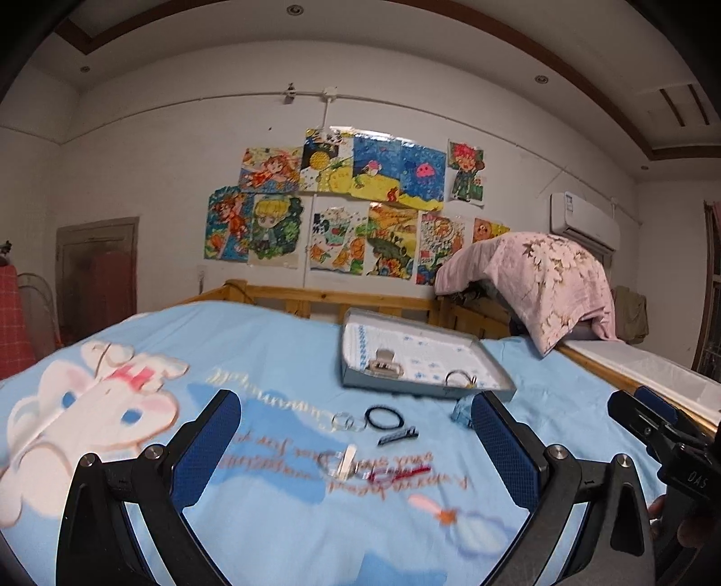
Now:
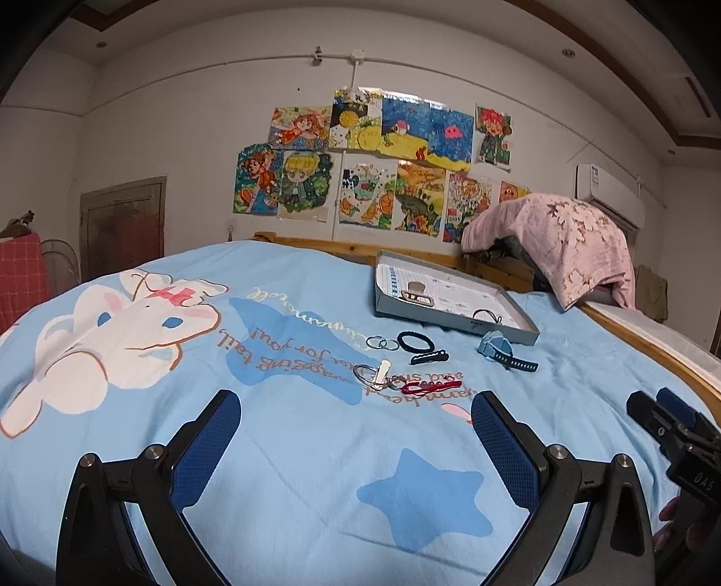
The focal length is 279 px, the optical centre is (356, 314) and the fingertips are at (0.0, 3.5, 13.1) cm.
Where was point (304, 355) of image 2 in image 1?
[265, 449]
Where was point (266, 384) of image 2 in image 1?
[227, 487]
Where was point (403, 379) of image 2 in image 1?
[370, 466]
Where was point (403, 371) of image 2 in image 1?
[370, 456]
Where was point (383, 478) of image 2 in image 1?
[345, 582]
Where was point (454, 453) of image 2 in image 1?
[419, 553]
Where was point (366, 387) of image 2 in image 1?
[330, 481]
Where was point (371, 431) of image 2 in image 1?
[333, 535]
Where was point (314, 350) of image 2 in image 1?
[276, 440]
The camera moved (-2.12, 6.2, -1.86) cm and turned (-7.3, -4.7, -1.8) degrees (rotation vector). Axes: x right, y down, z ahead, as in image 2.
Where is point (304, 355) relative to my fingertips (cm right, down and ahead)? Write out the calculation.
In image 1: (265, 449)
Lens distortion: too large to triangulate
Depth by eye ≈ 30.7 cm
Right of the camera ≈ -5.9 cm
Down from the camera ≈ 4.6 cm
From the fingertips = (right, down, depth) − fingertips = (-5.9, 4.6, 30.7) − (0.0, 3.5, 13.1) = (-5.9, 1.1, 17.6) cm
If I closed now, would that point be between the fingertips? no
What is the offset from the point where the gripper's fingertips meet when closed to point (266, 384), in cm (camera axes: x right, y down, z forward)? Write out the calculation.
In image 1: (227, 487)
Lens distortion: too large to triangulate
Depth by eye ≈ 24.3 cm
Right of the camera ≈ -8.3 cm
Down from the camera ≈ 6.5 cm
From the fingertips = (right, down, depth) − fingertips = (-8.3, 6.5, 24.3) − (0.0, 3.5, 13.1) = (-8.3, 3.0, 11.2) cm
If I closed now, would that point be between the fingertips? no
